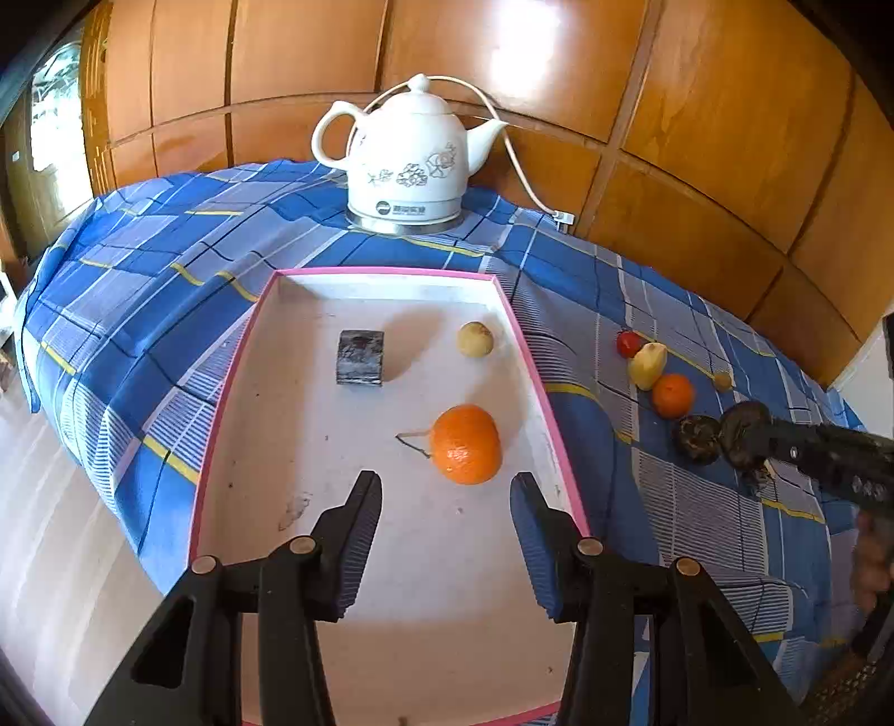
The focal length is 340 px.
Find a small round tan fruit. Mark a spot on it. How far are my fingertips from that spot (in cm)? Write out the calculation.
Where the fingertips would meet: pixel (443, 479), depth ≈ 13.1 cm
Small round tan fruit: pixel (473, 339), depth ≈ 23.7 cm
Ahead = object depth - fingertip depth = 23.7 - 13.1 = 10.6 cm
Right of the fingertips ≈ 2.0 cm
Down from the fingertips ≈ -7.0 cm
Straight-line distance = √(ahead² + right² + down²) = √(10.6² + 2.0² + (-7.0)²) = 12.9 cm
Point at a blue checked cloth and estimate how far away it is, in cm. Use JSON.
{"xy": [160, 344], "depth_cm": 19.2}
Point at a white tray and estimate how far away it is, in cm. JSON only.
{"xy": [445, 636], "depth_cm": 13.3}
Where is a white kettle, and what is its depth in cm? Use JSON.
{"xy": [411, 159], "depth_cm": 30.6}
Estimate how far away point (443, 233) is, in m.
0.386
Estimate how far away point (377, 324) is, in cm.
26.0
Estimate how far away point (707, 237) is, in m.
0.401
